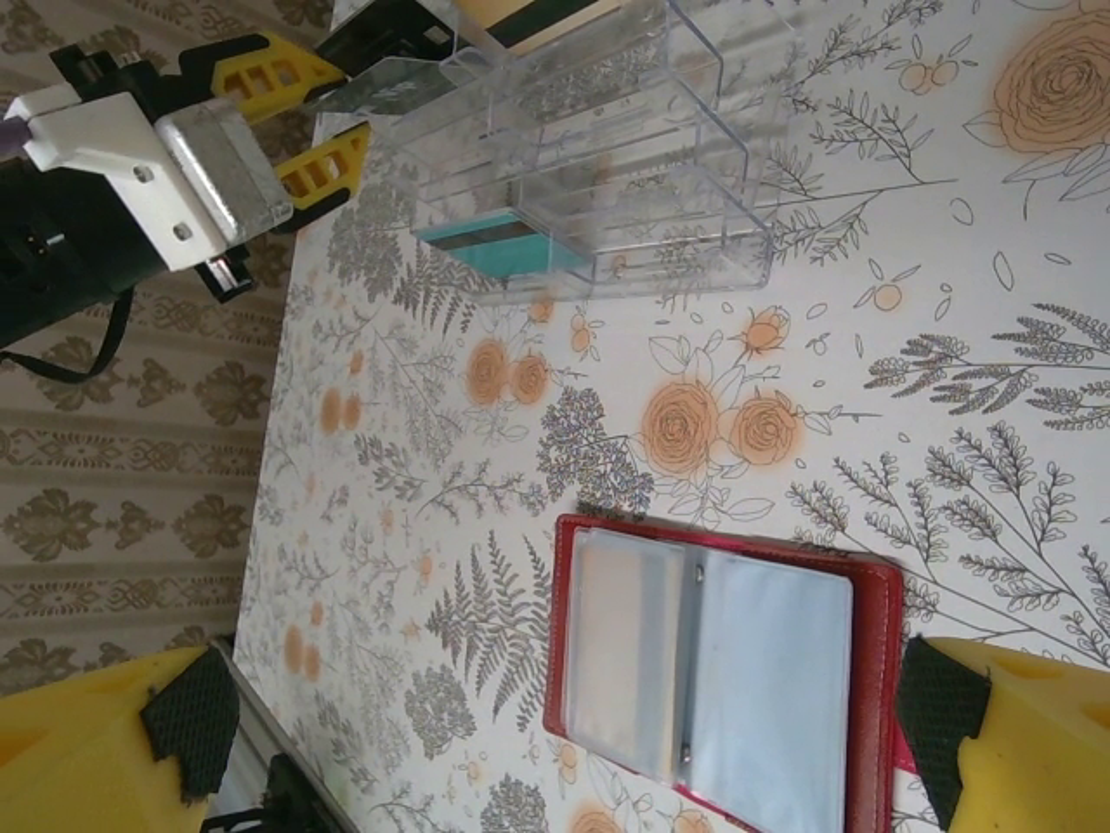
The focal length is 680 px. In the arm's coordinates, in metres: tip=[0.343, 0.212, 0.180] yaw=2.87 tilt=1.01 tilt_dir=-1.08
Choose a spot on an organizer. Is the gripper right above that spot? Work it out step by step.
Organizer: at (588, 157)
Where the gripper would land: (974, 611)
Gap right in the picture ≈ -0.148 m
Gap up in the picture ≈ 0.223 m
Picture right, in the arm's axes = (cos(yaw), sin(yaw)) = (cos(2.87), sin(2.87)) = (-0.963, 0.268)
Picture up, in the arm's axes = (-sin(yaw), cos(yaw)) = (-0.268, -0.963)
Move = gap right × picture right + gap up × picture up = -0.148 × (-0.963, 0.268) + 0.223 × (-0.268, -0.963) = (0.083, -0.254) m
Goal = tip + move = (0.343, 0.212) + (0.083, -0.254) = (0.426, -0.042) m
Length of the move = √(0.083² + (-0.254)²) = 0.267 m
Lined up (within 0.02 m)? 0.267 ≥ 0.02, so no
